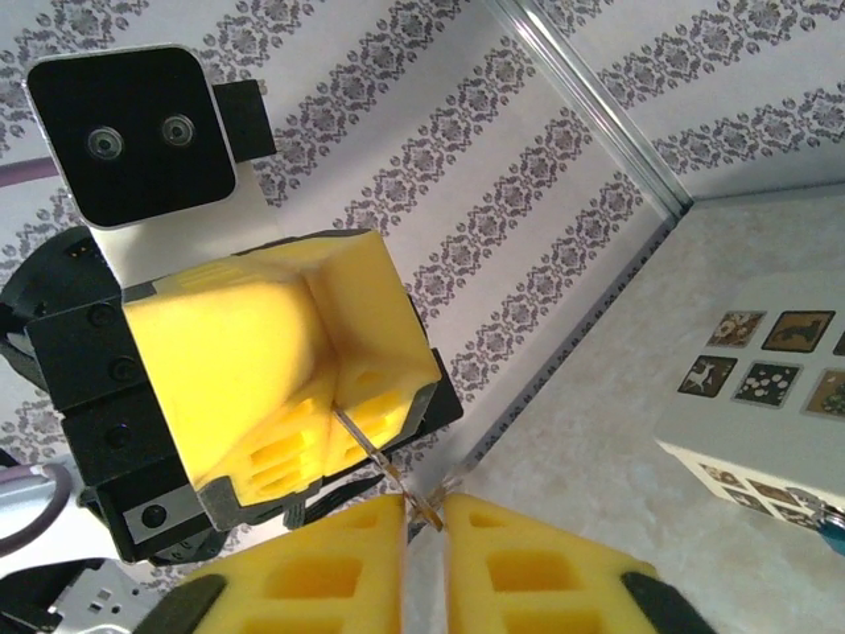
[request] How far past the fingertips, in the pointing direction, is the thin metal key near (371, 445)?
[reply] 1.9 cm
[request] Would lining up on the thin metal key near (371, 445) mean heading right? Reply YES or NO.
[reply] NO
